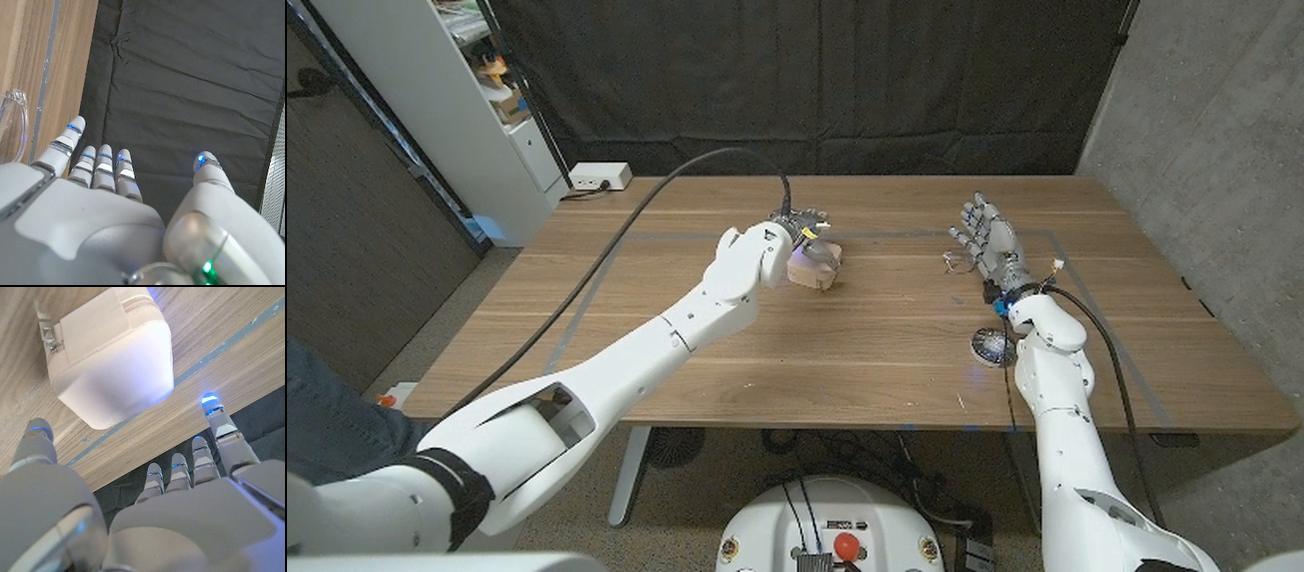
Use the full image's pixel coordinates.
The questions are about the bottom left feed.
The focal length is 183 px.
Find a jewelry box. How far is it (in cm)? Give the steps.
Position in the image: (108, 357)
Edge pixels: (49, 375), (172, 340)
Size in pixels = sqrt((172 - 49)**2 + (375 - 340)**2) = 128 px
Actual size ~ 9.0 cm
Depth = focal length * actual size / size in pixels = 183 * 9.0 / 128 = 12.9 cm
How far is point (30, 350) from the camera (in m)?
0.156
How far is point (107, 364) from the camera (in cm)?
12.9
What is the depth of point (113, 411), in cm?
17.7
